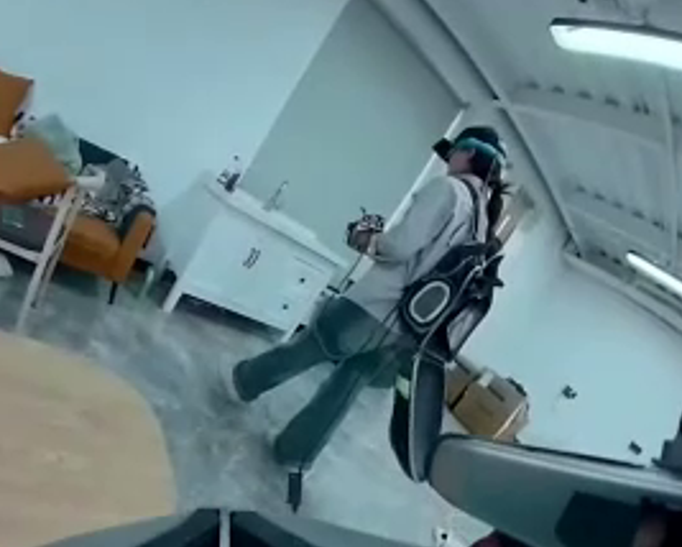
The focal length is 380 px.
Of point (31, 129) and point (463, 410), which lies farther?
point (463, 410)

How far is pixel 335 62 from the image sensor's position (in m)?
2.658

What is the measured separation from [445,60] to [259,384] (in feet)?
9.727

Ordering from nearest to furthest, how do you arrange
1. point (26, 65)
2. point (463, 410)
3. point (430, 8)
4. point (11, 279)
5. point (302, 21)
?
point (11, 279)
point (26, 65)
point (302, 21)
point (430, 8)
point (463, 410)

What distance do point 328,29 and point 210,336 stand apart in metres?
2.166

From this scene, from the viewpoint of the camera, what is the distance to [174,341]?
1.885 meters

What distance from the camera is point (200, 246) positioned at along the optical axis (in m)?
2.083

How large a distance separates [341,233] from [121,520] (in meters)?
3.058

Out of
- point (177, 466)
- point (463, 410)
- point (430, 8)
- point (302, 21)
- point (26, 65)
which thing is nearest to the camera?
point (177, 466)

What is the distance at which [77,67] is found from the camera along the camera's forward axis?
5.549 ft

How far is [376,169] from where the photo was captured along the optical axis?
3313 mm

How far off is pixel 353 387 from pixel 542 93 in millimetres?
3079

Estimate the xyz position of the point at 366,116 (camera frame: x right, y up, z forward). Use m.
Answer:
(0.230, 1.216, 3.017)

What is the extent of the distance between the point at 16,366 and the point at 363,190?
119.59 inches

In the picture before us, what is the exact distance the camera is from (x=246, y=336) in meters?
2.576

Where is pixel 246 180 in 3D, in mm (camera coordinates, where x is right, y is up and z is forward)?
(-633, 660, 2620)

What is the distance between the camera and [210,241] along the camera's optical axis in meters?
2.107

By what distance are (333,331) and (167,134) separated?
160.5cm

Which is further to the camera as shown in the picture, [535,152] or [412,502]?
[535,152]

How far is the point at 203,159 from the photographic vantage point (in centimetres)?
233.9

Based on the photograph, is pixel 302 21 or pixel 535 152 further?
pixel 535 152

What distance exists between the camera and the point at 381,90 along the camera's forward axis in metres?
3.000

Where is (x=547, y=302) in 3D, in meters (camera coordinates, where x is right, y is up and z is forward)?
(2.998, -0.370, 5.592)
